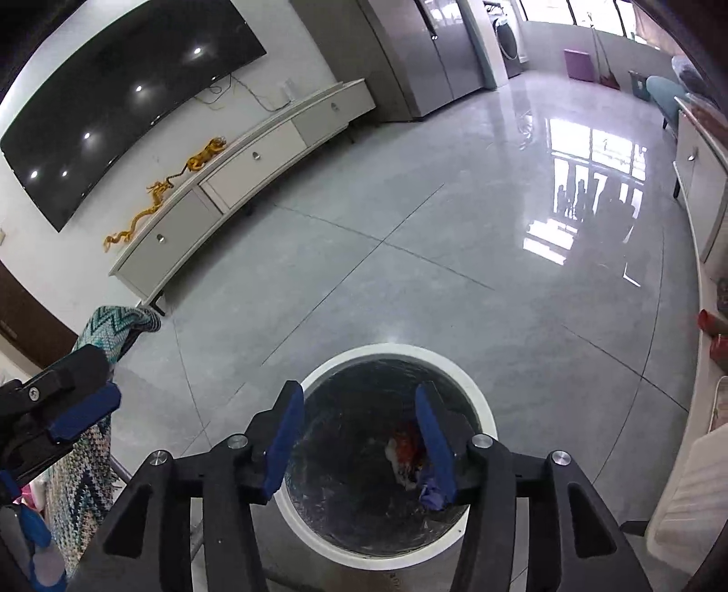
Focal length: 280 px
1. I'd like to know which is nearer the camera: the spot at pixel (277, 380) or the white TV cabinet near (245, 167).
spot at pixel (277, 380)
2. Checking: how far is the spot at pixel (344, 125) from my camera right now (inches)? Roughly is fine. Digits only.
56
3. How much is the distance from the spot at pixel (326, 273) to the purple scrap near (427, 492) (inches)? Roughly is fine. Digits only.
27
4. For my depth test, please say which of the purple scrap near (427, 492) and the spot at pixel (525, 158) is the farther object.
spot at pixel (525, 158)
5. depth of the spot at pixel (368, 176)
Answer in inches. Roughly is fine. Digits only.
46
